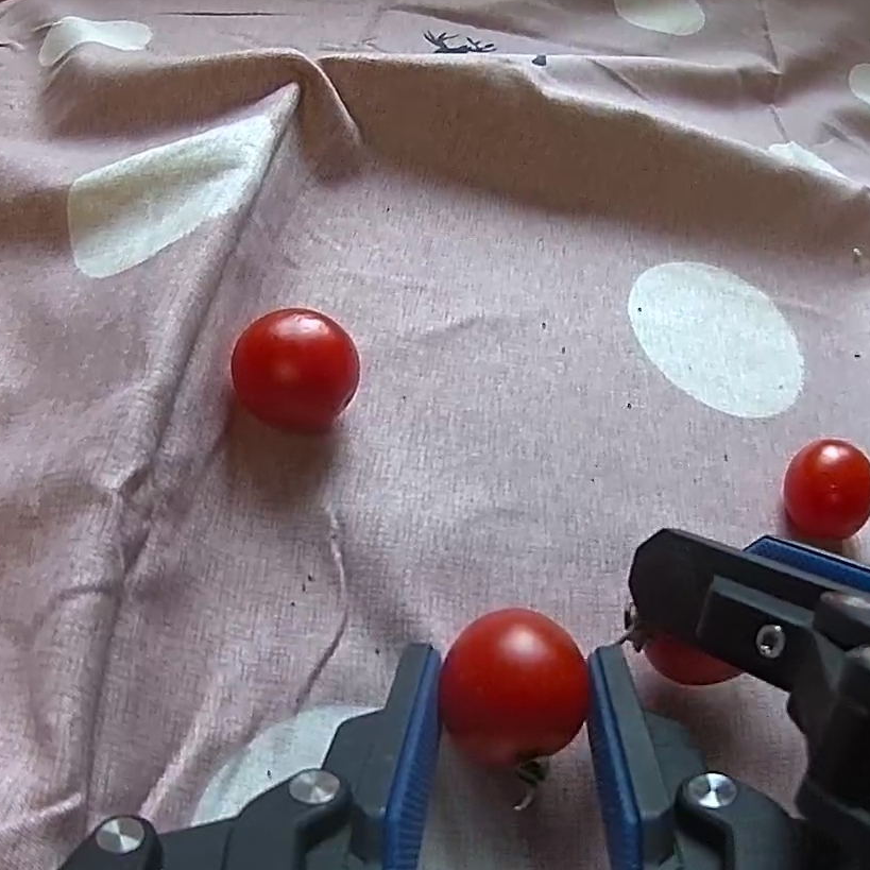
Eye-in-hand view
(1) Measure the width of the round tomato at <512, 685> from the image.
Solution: 2.7 cm.
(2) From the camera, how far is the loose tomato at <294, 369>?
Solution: 13.4 cm.
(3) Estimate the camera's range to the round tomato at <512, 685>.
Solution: 10.7 cm.
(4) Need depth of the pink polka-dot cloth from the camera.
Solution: 19.3 cm.
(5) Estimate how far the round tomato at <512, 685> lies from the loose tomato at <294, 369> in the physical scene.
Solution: 8.1 cm.
